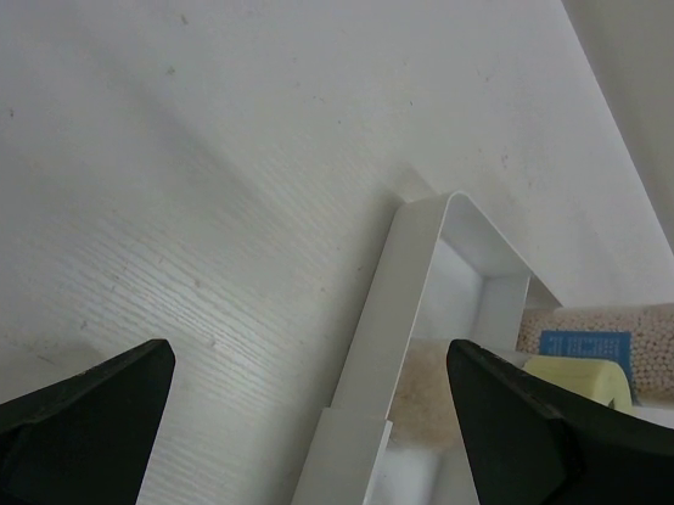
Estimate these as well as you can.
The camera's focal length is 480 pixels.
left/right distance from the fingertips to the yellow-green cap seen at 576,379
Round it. 4 inches right
